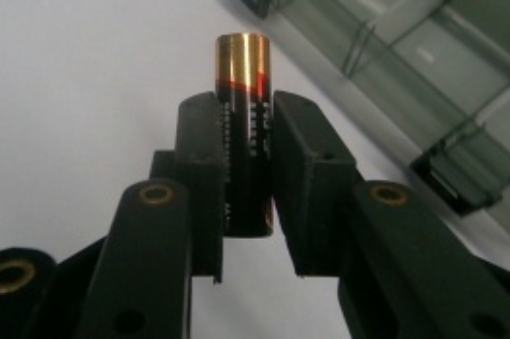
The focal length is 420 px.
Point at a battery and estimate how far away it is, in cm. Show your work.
Pixel: (243, 68)
Edges: (243, 33), (243, 237)
Size in the image = 237 - 33 = 204 px
True size ~ 5.1 cm
Distance = focal length * true size / size in the image = 420 * 5.1 / 204 = 10.5 cm
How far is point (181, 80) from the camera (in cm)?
19.9
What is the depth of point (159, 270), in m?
0.06
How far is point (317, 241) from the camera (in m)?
0.08
